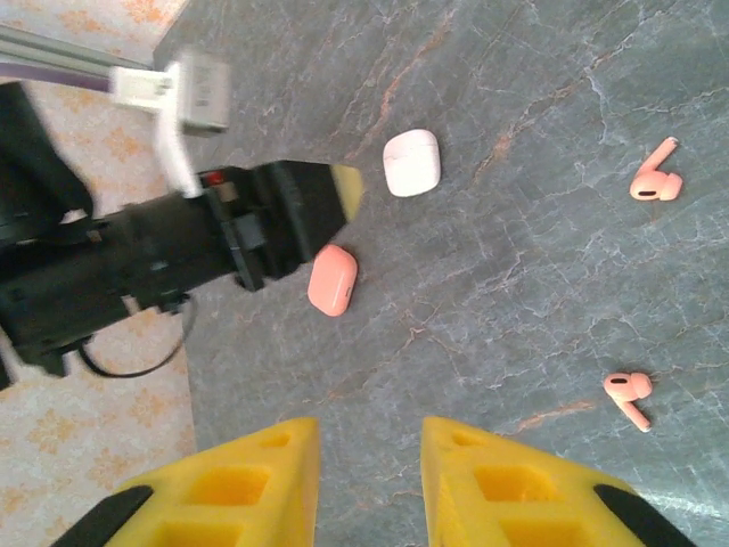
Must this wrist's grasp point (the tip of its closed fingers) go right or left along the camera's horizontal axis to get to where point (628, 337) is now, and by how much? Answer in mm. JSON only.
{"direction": "right", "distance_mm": 142}

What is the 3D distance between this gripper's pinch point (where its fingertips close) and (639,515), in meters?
0.050

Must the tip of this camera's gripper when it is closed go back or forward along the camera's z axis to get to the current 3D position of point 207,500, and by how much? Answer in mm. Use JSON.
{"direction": "back", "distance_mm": 24}

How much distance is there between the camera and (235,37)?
516 millimetres

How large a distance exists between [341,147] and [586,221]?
22.2 centimetres

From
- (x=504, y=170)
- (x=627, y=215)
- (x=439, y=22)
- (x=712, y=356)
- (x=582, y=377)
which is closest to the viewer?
(x=712, y=356)

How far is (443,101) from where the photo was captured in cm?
31.9

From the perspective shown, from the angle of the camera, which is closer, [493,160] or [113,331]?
[493,160]

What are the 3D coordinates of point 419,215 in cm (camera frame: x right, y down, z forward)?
(3.8, -4.1, 33.9)

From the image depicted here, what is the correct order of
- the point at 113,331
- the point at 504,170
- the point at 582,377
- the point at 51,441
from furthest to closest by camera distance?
the point at 113,331 → the point at 51,441 → the point at 504,170 → the point at 582,377

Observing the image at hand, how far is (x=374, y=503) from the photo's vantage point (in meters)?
0.391

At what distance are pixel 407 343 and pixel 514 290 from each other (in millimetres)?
103

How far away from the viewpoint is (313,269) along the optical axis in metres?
0.402

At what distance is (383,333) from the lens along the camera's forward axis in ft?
1.221

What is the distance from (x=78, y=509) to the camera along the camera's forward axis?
2.023ft

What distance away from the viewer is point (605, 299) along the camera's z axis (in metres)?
0.250

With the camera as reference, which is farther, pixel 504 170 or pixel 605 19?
pixel 504 170

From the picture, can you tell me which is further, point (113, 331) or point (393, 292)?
point (113, 331)

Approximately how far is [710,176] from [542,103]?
3.89 inches

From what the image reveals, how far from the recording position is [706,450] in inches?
8.65

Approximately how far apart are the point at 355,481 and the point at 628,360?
0.266 meters

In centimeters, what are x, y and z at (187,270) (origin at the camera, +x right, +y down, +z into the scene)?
(-10.0, 0.0, 24.5)

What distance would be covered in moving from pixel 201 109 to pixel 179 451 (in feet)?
2.144

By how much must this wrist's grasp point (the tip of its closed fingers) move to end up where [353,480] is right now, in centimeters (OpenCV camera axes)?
(-1.5, 15.8, 31.4)

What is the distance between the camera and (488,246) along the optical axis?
0.300 m

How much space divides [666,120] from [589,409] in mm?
163

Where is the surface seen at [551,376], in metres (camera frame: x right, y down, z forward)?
(0.112, 0.066, 0.273)
